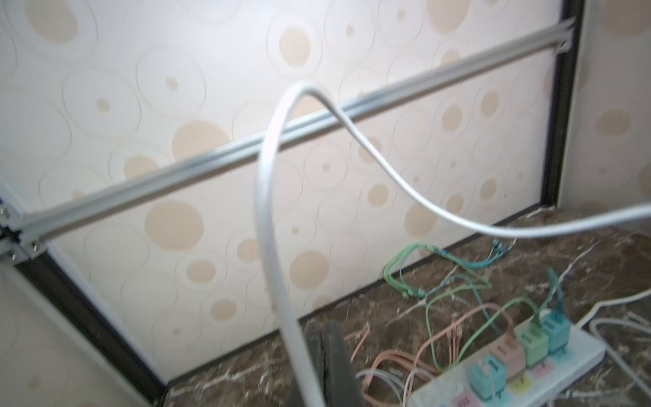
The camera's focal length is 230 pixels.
The image puts the surface at (437, 273) at a depth of 57.5 cm.
The distance from the camera to the surface at (392, 298) comes out to 54.9 cm.
The 3D distance between the surface at (263, 93) and the surface at (371, 16) comes to 25.3 cm.
